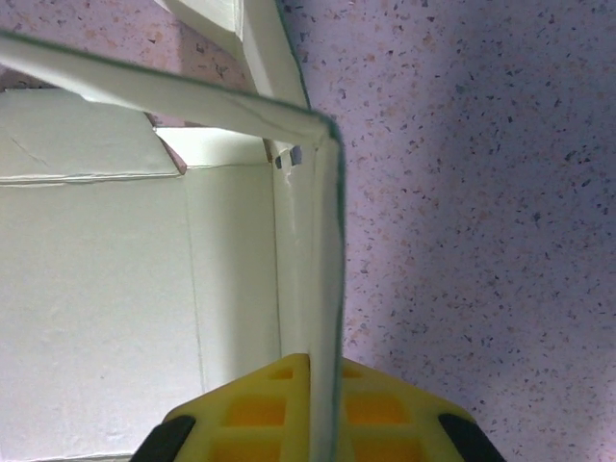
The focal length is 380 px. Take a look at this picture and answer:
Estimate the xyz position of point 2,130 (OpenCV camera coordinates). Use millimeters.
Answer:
(-130, -44, 158)

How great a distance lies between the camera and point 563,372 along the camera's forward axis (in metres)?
0.20

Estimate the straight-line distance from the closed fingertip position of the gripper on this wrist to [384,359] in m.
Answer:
0.11

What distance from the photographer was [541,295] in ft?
0.62

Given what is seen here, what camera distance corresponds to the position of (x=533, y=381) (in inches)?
7.76

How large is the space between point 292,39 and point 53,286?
0.505 feet

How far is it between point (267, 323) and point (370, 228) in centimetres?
6.7

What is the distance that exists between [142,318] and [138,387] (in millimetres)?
36

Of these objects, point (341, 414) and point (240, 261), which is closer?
point (341, 414)

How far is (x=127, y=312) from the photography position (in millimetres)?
176

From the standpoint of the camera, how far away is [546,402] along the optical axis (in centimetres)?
20.0

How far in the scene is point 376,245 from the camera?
0.587ft

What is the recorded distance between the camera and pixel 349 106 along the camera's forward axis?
0.17m

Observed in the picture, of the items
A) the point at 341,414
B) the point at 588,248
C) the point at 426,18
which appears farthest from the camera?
the point at 588,248

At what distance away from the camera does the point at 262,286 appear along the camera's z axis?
0.18 meters

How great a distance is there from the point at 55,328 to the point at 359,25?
0.638 ft

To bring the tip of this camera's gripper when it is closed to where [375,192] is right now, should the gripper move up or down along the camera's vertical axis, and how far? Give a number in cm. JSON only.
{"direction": "up", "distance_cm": 5.4}

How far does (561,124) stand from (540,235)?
0.05 metres

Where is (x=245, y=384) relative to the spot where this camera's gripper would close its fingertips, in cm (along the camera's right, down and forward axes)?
(-1.4, -0.5, -1.9)

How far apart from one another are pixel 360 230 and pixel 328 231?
4.48 inches

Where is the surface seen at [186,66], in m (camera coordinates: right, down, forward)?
(-0.053, -0.072, 0.160)

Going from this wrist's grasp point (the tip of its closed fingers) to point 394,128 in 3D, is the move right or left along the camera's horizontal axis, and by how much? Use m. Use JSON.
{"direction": "right", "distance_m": 0.037}

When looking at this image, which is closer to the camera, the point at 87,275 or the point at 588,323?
the point at 87,275

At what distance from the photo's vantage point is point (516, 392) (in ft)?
0.65

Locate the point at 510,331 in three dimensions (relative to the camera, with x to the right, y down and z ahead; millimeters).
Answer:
(103, 49, 191)

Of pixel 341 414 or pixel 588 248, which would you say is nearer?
pixel 341 414

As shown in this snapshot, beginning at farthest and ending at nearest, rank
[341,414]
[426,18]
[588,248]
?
1. [588,248]
2. [426,18]
3. [341,414]
